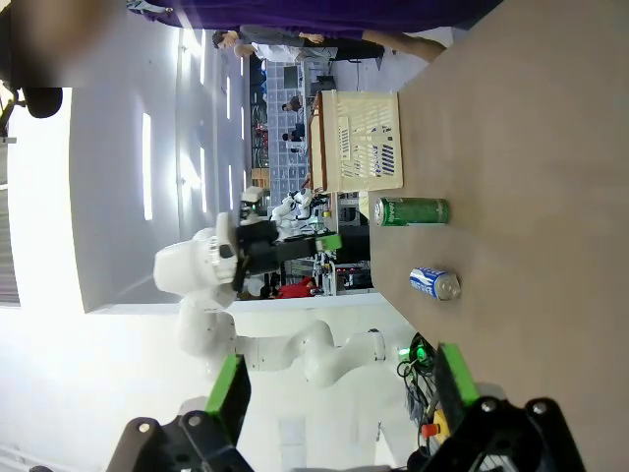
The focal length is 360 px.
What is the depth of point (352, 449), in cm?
151.1
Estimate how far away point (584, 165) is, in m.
0.287
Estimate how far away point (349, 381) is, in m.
1.503
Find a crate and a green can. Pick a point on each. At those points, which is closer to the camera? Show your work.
Crate: at (355, 125), depth ≈ 79.7 cm
Green can: at (391, 211), depth ≈ 61.5 cm
Compare the depths: 61.5 < 79.7
Answer: green can
